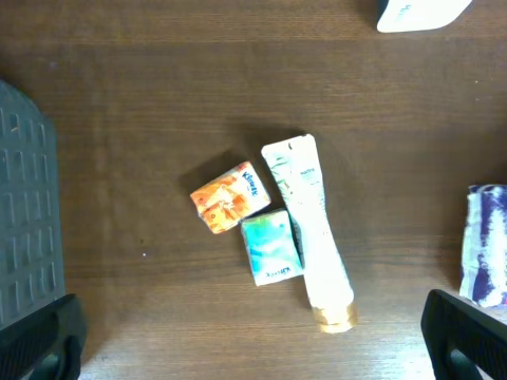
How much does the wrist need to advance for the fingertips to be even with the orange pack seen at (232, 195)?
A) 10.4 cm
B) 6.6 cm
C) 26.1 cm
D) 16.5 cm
C) 26.1 cm
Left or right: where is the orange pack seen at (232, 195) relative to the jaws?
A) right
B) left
B) left
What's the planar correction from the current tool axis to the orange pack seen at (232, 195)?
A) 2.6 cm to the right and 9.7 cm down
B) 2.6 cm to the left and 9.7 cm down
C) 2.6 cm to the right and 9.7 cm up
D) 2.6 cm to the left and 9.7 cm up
B) 2.6 cm to the left and 9.7 cm down
